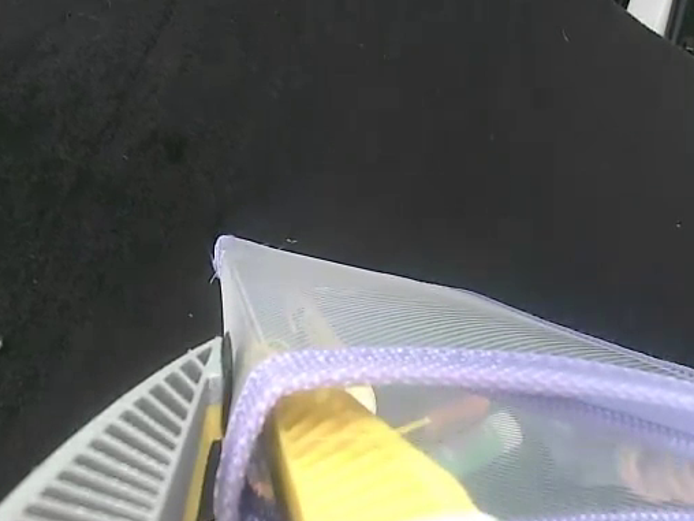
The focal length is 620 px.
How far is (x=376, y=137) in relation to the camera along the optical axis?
32.1 centimetres

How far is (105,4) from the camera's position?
0.917 ft

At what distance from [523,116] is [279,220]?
15.2cm

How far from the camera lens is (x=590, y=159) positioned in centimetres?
36.4

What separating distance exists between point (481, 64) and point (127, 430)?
0.987 ft

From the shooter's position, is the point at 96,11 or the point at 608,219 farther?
the point at 608,219

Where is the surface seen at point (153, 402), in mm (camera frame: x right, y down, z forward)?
(-34, 25, 108)

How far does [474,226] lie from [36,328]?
0.724 ft

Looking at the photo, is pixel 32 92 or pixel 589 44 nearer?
pixel 32 92

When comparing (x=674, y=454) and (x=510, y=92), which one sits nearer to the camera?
(x=674, y=454)

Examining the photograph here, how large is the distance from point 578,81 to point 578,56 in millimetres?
15

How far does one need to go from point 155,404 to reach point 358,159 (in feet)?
0.742

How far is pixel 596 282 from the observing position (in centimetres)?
35.8

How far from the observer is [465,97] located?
0.340 metres

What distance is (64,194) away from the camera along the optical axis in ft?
0.875

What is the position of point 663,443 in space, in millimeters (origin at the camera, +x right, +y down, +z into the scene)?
(70, 41, 146)

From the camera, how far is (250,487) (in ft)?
0.359

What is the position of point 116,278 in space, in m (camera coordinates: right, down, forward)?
(-0.103, 0.008, 0.272)

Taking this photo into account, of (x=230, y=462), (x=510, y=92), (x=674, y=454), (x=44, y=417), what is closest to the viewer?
(x=230, y=462)

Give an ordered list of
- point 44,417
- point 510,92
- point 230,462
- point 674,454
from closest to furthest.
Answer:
point 230,462, point 674,454, point 44,417, point 510,92

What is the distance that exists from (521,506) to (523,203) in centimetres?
22.8

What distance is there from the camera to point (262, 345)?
5.02 inches

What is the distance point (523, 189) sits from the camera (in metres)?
0.348
